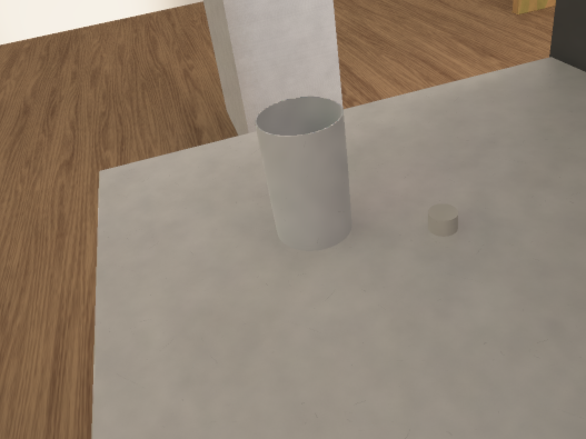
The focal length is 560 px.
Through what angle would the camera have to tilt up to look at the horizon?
36 degrees
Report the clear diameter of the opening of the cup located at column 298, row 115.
0.085 m
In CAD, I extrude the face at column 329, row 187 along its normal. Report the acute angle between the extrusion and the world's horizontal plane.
1 degree
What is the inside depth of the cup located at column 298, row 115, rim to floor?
0.135 m
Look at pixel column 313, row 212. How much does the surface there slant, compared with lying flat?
89 degrees
